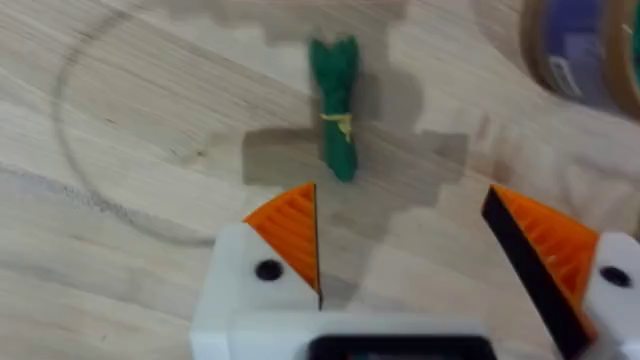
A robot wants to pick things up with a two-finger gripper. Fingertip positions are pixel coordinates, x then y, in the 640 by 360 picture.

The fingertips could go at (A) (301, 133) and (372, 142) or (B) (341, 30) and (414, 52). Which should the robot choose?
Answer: A

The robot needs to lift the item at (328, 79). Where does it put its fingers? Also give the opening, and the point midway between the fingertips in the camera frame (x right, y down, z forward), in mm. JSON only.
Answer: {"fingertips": [[308, 109], [361, 108]], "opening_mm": 41, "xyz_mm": [14, -57, 279]}

